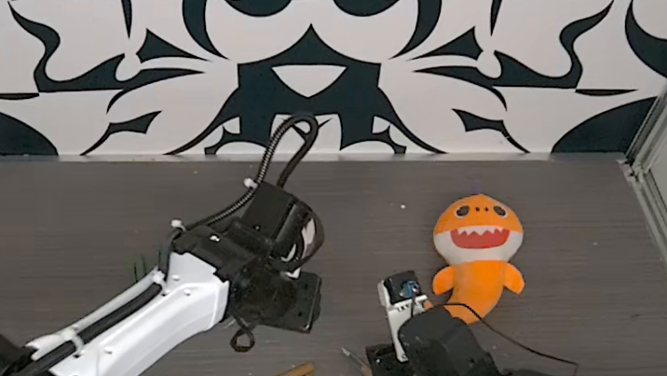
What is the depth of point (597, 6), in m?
1.07
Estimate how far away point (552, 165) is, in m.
1.30
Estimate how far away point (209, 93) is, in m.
1.19
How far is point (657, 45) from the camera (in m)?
1.12
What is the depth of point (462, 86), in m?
1.20
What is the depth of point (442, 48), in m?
1.12
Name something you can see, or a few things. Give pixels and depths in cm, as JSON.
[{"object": "orange shark plush toy", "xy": [476, 236], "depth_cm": 103.0}]
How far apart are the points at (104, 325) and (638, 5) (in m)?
0.97
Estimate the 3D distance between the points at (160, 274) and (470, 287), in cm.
58.9
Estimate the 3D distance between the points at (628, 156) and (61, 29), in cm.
101.4
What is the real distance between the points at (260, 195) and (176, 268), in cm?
13.1
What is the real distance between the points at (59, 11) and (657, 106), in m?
1.00
